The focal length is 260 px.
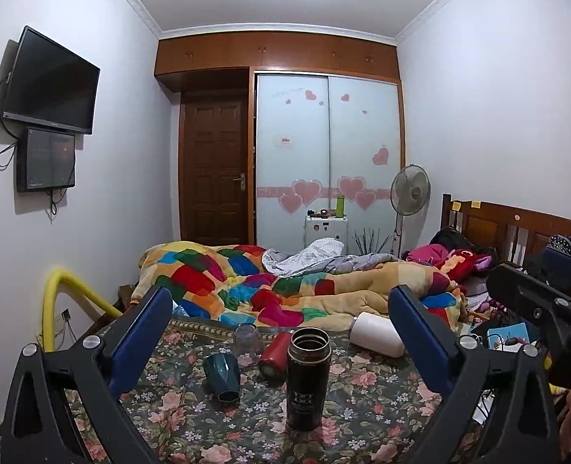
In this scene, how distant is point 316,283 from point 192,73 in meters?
2.319

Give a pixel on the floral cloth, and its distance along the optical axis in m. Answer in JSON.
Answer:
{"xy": [364, 427], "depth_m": 0.344}

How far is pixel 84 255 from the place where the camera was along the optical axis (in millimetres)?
1248

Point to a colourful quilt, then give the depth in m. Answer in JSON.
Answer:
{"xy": [280, 283], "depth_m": 1.105}

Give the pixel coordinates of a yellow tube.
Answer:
(50, 299)

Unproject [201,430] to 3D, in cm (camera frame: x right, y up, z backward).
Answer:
(-14.2, -34.9, -33.6)

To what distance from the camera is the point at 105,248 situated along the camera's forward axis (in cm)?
150.8

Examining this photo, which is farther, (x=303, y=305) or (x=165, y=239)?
(x=165, y=239)

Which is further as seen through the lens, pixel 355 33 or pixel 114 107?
pixel 355 33

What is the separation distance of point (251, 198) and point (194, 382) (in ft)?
6.567

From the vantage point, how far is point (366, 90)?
2219 mm

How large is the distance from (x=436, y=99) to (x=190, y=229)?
2.974 metres

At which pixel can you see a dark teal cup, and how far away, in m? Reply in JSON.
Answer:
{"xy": [223, 376], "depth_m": 0.418}

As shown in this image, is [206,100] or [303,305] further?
[206,100]

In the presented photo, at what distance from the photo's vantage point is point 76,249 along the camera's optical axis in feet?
3.809

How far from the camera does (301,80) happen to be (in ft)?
7.161

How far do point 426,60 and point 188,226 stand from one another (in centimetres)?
313.1

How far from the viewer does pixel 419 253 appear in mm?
1553

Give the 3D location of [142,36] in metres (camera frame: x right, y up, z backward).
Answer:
(-1.288, 1.727, -1.554)

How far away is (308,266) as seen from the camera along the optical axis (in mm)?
1200

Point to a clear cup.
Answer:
[247,340]

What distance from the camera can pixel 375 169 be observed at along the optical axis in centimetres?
239.4

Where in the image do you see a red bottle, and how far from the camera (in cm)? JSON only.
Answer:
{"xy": [274, 353], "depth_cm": 49.1}
